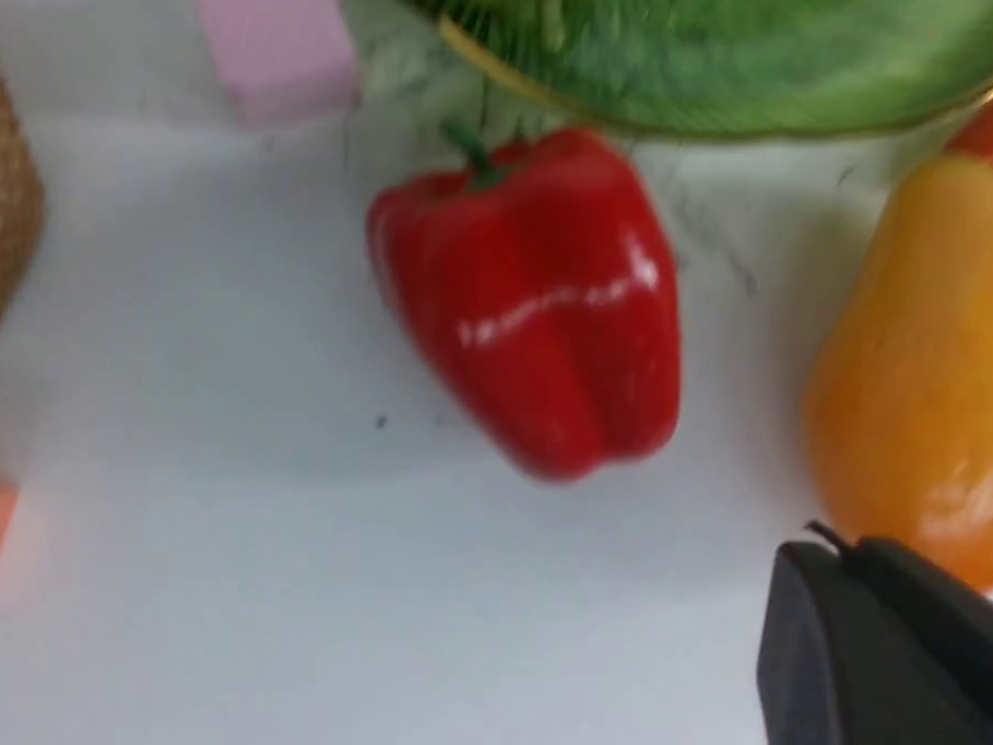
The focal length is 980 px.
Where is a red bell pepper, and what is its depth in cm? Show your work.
Pixel: (522, 260)
Edge pixels: (432, 364), (656, 219)
Size in pixels = √((656 - 432)² + (364 - 219)²) = 267 px
Real size ≈ 6.4 cm
Distance = focal length · real size / size in pixels = 980 · 6.4 / 267 = 23.5 cm
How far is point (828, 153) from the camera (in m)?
0.31
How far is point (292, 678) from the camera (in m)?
0.27
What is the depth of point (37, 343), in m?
0.27
